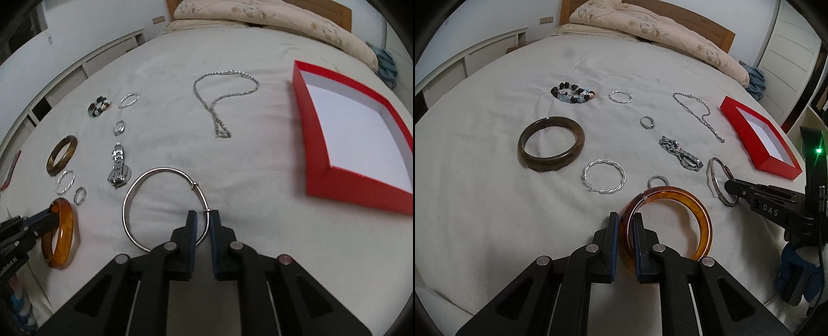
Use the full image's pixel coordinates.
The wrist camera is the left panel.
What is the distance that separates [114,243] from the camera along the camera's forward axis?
0.097 metres

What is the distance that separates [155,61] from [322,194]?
1.508ft

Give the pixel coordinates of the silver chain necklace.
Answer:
[211, 108]

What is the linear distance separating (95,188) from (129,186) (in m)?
0.044

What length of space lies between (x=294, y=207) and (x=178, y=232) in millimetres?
78

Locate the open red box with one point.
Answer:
(348, 186)

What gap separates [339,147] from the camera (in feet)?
0.363

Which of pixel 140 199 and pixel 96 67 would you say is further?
pixel 96 67

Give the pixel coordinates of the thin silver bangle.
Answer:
(127, 197)

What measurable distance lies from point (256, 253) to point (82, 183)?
0.571 feet

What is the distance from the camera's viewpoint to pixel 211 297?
7.3 centimetres

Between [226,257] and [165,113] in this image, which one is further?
[165,113]

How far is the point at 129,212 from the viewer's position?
11.0 cm

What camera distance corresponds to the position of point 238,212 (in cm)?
10.0

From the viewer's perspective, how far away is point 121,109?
202 millimetres

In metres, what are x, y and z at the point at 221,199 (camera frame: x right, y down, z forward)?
(0.011, 0.017, 0.106)

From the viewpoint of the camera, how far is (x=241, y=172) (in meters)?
0.116

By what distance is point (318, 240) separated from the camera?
7.8cm

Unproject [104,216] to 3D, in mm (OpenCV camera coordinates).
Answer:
(-84, 36, 110)

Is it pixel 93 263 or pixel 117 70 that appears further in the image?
pixel 117 70
